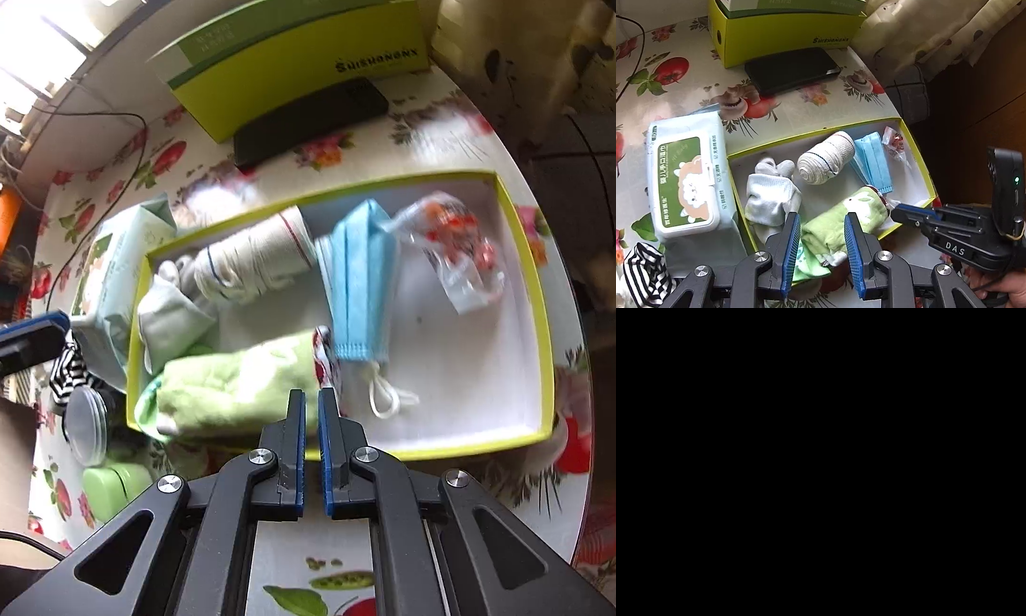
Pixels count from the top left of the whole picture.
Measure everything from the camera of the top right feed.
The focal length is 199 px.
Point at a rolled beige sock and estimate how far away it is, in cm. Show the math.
Position in the image: (825, 161)
Opposite edges: (817, 143), (837, 175)
Size in the image = √((837 − 817)² + (175 − 143)²) = 38 px
Real size ≈ 4.3 cm
Depth = focal length × real size / size in the image = 199 × 4.3 / 38 = 22.5 cm
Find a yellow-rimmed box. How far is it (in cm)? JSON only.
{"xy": [815, 138], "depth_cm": 25.1}
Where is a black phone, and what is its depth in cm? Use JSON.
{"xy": [793, 70], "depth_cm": 30.0}
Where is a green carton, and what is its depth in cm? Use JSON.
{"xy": [783, 28], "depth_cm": 25.2}
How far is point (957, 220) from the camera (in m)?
0.189
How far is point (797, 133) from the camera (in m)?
0.276
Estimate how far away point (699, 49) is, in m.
0.261
